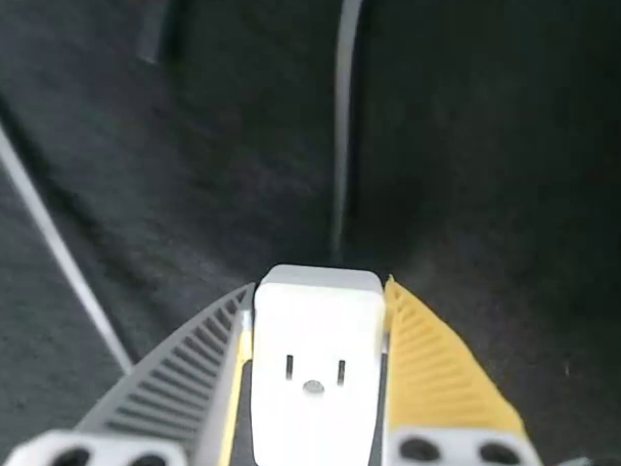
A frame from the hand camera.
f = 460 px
As for the spot at (486, 457) and the white outlet socket seen at (317, 367), the farther away is the white outlet socket seen at (317, 367).
The distance between the lens and the spot at (447, 220) is 12.2 cm.
The distance from the camera to the spot at (483, 316) is 13.5 cm.
The distance from the spot at (483, 316) to the white outlet socket seen at (317, 367) is 5.4 cm.
The extra depth of the spot at (515, 344) over the spot at (42, 76) is 3.6 cm.
The actual distance between the spot at (486, 457) and the spot at (515, 344) is close to 7.4 cm.
